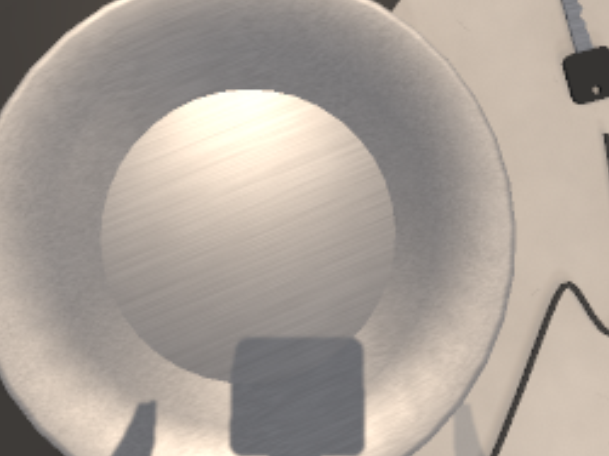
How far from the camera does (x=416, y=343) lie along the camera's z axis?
307 millimetres

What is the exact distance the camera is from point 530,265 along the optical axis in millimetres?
320

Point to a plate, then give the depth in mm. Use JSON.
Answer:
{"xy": [241, 243], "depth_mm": 307}

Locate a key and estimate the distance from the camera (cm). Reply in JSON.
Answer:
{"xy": [585, 57], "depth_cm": 31.3}

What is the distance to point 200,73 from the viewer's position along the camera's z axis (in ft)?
0.979

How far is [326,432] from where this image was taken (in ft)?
1.000

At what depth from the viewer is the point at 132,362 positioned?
11.98 inches
